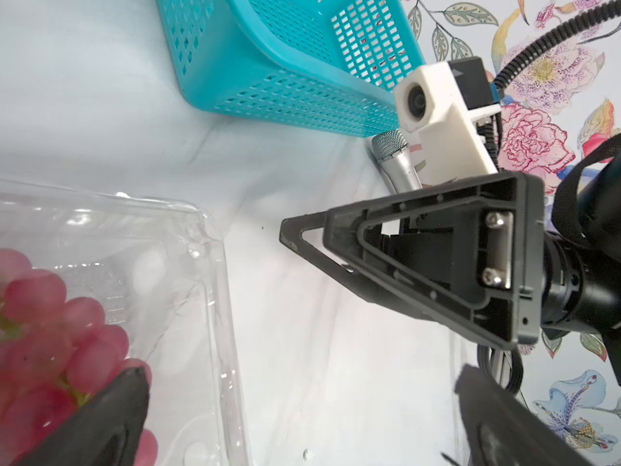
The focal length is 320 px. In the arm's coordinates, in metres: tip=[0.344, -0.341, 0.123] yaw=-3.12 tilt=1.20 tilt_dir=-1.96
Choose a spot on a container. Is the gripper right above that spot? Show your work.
Container: pixel (133, 252)
Spot straight below the gripper: (141, 400)
Gap right in the image ≈ -0.024 m
Gap up in the image ≈ 0.067 m
Image right, in the arm's axes = (cos(yaw), sin(yaw)) = (cos(-3.12), sin(-3.12)) = (-1.000, -0.022)
Image up, in the arm's axes = (-sin(yaw), cos(yaw)) = (0.022, -1.000)
Move = gap right × image right + gap up × image up = -0.024 × (-1.000, -0.022) + 0.067 × (0.022, -1.000) = (0.025, -0.066) m
New position = tip + move = (0.344, -0.341) + (0.025, -0.066) = (0.369, -0.407) m
Length of the move = √(0.025² + (-0.066)²) = 0.071 m
Lined up (within 0.02 m)? 0.071 ≥ 0.02, so no
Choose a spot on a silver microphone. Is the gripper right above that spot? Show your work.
Silver microphone: pixel (389, 145)
Spot straight below the gripper: (141, 400)
Gap right in the image ≈ 0.238 m
Gap up in the image ≈ 0.285 m
Image right, in the arm's axes = (cos(yaw), sin(yaw)) = (cos(-3.12), sin(-3.12)) = (-1.000, -0.022)
Image up, in the arm's axes = (-sin(yaw), cos(yaw)) = (0.022, -1.000)
Move = gap right × image right + gap up × image up = 0.238 × (-1.000, -0.022) + 0.285 × (0.022, -1.000) = (-0.232, -0.290) m
New position = tip + move = (0.344, -0.341) + (-0.232, -0.290) = (0.112, -0.631) m
Length of the move = √((-0.232)² + (-0.290)²) = 0.371 m
Lined up (within 0.02 m)? 0.371 ≥ 0.02, so no
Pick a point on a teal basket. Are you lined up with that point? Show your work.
Teal basket: pixel (286, 27)
Spot straight below the gripper: (141, 400)
Gap right in the image ≈ 0.070 m
Gap up in the image ≈ 0.369 m
Image right, in the arm's axes = (cos(yaw), sin(yaw)) = (cos(-3.12), sin(-3.12)) = (-1.000, -0.022)
Image up, in the arm's axes = (-sin(yaw), cos(yaw)) = (0.022, -1.000)
Move = gap right × image right + gap up × image up = 0.070 × (-1.000, -0.022) + 0.369 × (0.022, -1.000) = (-0.062, -0.371) m
New position = tip + move = (0.344, -0.341) + (-0.062, -0.371) = (0.282, -0.712) m
Length of the move = √((-0.062)² + (-0.371)²) = 0.376 m
Lined up (within 0.02 m)? 0.376 ≥ 0.02, so no
